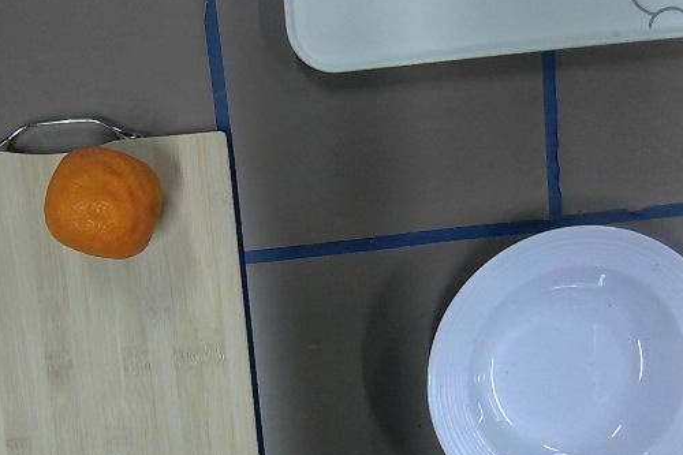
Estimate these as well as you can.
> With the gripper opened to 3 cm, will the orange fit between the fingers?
no
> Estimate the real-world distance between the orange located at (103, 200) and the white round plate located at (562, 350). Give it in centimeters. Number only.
35.4
